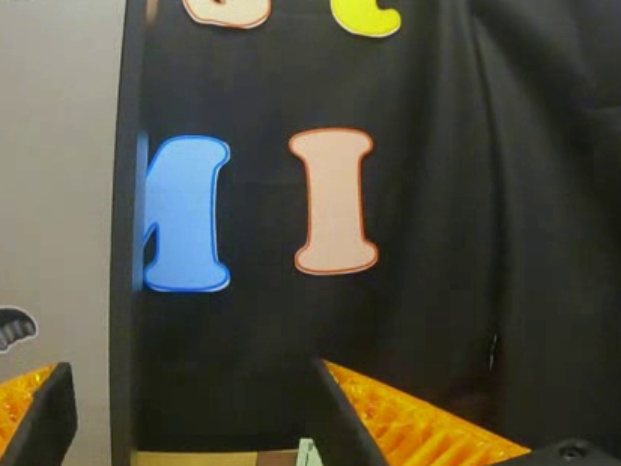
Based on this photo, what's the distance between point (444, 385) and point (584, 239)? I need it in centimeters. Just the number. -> 39.1
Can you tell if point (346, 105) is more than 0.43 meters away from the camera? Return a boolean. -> True
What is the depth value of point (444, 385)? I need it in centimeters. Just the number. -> 86.2
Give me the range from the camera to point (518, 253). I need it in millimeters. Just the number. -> 791
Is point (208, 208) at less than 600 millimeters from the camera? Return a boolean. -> False
